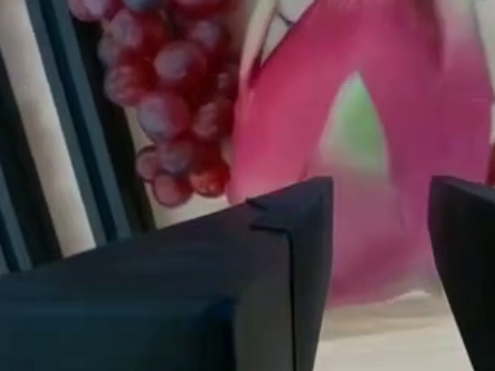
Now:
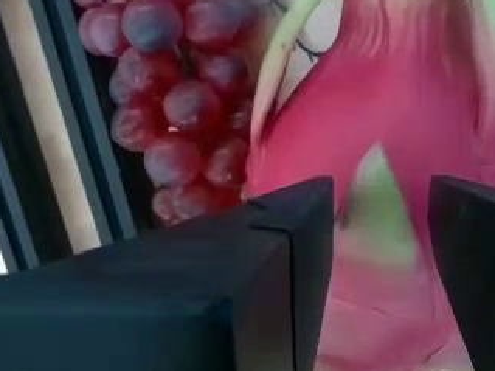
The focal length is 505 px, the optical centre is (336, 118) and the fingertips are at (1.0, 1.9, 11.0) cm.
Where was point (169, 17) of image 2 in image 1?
out of view
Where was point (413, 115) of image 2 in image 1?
[385, 60]
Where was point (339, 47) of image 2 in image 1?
[319, 3]
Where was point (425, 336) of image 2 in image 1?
[397, 250]
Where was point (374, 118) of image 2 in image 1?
[351, 64]
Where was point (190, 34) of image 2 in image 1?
out of view
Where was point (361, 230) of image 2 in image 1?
[335, 149]
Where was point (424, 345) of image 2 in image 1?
[396, 259]
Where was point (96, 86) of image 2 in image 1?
[83, 53]
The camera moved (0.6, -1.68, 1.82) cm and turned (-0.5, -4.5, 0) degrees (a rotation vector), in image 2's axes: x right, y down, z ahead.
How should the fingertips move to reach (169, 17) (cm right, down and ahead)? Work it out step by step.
Match in image 1: out of view, so can't triangulate
Depth by eye ≈ 15.7 cm
Right of the camera = (x − centre x) × depth / focal length = (169 − 336) × 15.7 / 505 = -5.2 cm
Down from the camera = (y − centre y) × depth / focal length = (17 − 118) × 15.7 / 505 = -3.1 cm
From the fingertips = (right, down, depth) − fingertips = (-5.2, -3.1, 15.7) − (1.0, 1.9, 11.0) = (-6.2, -5.0, 4.7) cm
Between the fingers? no
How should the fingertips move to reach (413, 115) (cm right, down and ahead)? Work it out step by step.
Match in image 1: (385, 60)
Lens distortion: small
Corrected for the turn = (385, 60) rotated by (0.5, 4.5, 0) degrees = (426, 55)
Disparity in y = 55 − 115 = -60 px
Pixels from centre = 55 − 118 = -63 px
Depth = (focal length × move down − pixels from centre × move ahead) / disparity = (505 × (-1.68) − (-63) × 1.82) / (-60) = (-848.4 − (-114.66)) / (-60) = -733.74 / (-60) = 12.2 cm
Right of the camera = (x − centre x) × depth / focal length = (413 − 336) × 12.2 / 505 = 1.9 cm
Down from the camera = (y − centre y) × depth / focal length = (115 − 118) × 12.2 / 505 = -0.1 cm
From the fingertips = (right, down, depth) − fingertips = (1.9, -0.1, 12.2) − (1.0, 1.9, 11.0) = (0.9, -2.0, 1.2) cm
Between the fingers? no
